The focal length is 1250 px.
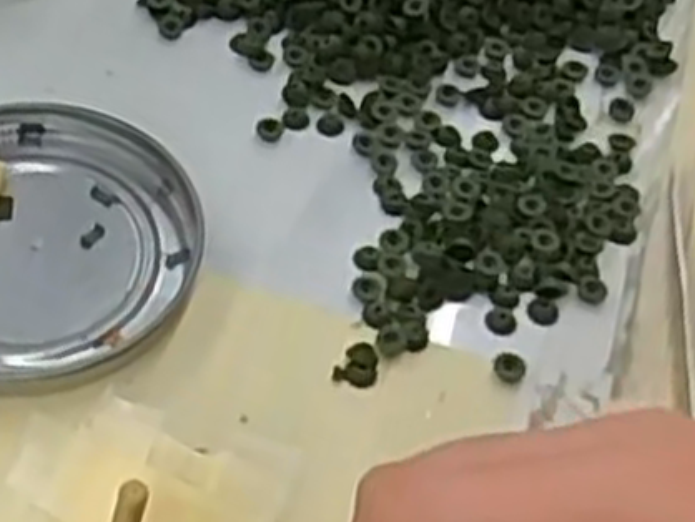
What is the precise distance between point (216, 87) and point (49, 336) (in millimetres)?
91

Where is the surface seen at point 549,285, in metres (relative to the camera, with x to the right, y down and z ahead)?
(0.048, 0.005, 0.302)

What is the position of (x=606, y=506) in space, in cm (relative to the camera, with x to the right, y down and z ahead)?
(3.6, 3.4, 18.4)

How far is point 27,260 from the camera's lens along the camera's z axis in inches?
11.39

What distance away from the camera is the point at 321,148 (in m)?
0.32

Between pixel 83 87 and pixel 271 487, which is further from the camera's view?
pixel 83 87

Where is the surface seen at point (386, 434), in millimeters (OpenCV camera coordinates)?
(8, 37, 275)

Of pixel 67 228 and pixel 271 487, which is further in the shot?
pixel 67 228

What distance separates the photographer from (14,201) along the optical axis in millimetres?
300

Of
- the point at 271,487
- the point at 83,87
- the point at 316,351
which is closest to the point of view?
the point at 271,487

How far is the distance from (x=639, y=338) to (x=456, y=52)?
9.9 cm

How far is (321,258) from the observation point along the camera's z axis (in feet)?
0.99

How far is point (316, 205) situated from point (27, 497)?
0.389ft

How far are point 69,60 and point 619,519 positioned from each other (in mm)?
208

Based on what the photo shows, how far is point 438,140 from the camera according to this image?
12.93 inches

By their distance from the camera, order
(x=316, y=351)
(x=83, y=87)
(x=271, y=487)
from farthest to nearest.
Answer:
(x=83, y=87)
(x=316, y=351)
(x=271, y=487)

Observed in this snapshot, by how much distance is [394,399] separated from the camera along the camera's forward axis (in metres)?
0.28

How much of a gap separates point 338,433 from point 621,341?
0.07m

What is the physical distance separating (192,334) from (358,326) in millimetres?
38

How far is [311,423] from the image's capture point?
0.897ft

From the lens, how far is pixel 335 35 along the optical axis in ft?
1.12

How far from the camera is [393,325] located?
290 millimetres
